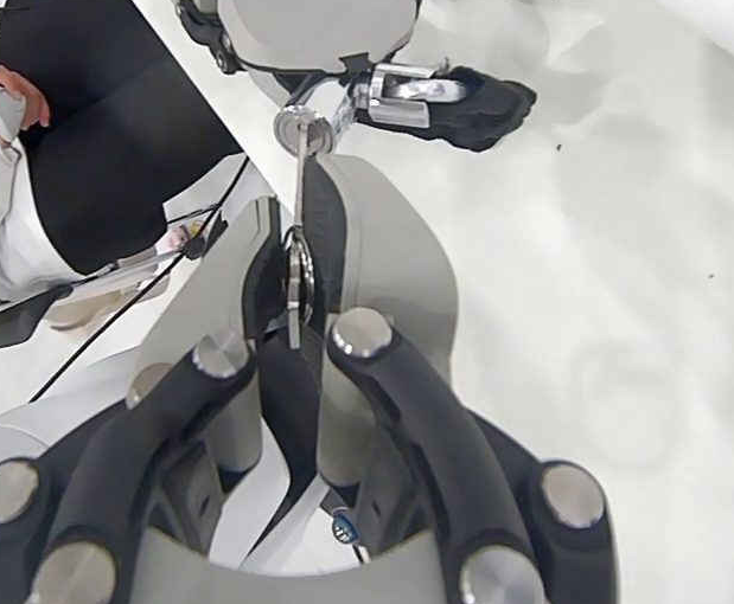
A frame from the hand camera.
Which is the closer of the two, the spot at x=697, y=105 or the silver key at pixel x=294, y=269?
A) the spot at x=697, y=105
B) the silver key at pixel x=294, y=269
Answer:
B
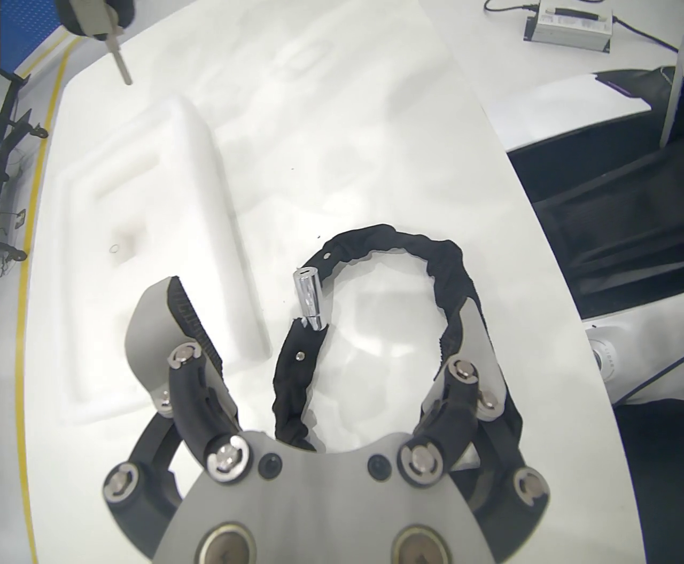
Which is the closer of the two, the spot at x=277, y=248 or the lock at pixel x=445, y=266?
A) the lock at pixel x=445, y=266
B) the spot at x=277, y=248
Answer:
A
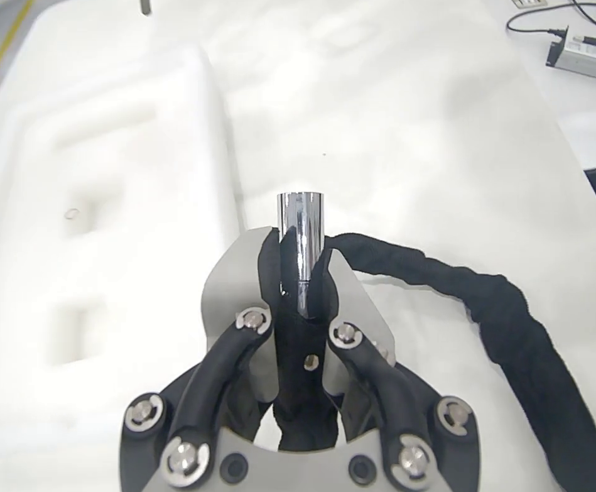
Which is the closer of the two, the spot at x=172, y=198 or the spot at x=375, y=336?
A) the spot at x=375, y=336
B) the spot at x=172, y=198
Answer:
A
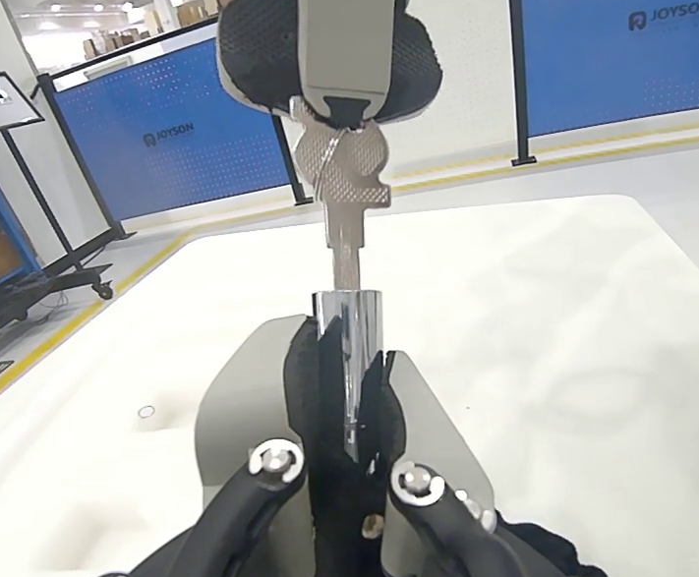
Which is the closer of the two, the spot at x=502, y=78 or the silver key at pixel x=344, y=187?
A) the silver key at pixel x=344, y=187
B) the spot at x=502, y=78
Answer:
A
